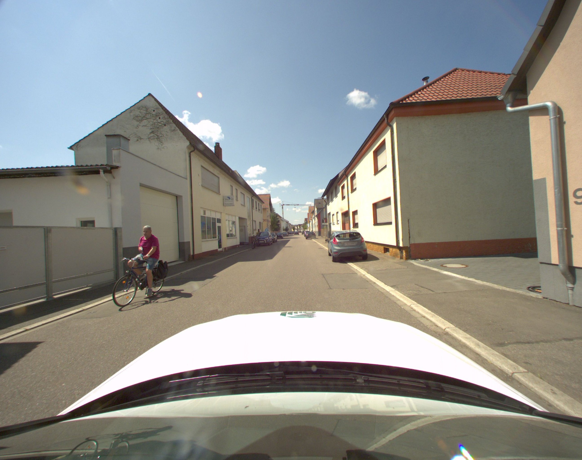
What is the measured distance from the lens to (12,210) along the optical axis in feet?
26.9

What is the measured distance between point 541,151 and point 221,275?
888cm

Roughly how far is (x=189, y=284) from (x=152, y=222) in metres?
5.03

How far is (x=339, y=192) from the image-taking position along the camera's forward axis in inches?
937

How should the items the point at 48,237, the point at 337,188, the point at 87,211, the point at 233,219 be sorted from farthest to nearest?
the point at 337,188
the point at 233,219
the point at 87,211
the point at 48,237

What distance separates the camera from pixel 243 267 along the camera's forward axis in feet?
32.1

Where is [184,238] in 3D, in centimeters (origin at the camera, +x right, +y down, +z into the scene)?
(-628, 56, 1238)

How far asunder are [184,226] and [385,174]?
11.2m

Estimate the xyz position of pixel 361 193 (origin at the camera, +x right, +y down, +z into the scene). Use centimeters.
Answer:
(457, -239, 1488)

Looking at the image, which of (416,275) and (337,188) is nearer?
(416,275)

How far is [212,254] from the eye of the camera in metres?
16.4

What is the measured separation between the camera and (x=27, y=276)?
5.32m

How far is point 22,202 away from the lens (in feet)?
26.5

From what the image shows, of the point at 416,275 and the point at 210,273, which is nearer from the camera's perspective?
the point at 416,275

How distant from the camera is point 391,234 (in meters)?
10.4

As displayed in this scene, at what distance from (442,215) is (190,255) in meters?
13.1

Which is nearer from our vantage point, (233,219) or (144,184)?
(144,184)

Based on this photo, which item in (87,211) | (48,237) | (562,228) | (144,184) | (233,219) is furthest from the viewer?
(233,219)

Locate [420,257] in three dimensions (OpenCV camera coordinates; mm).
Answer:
(5295, 1204, 9200)

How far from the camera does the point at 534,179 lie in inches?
161

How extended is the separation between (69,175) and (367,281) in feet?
37.3

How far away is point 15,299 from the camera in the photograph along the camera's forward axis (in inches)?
200

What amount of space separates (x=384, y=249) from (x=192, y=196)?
11.8 m
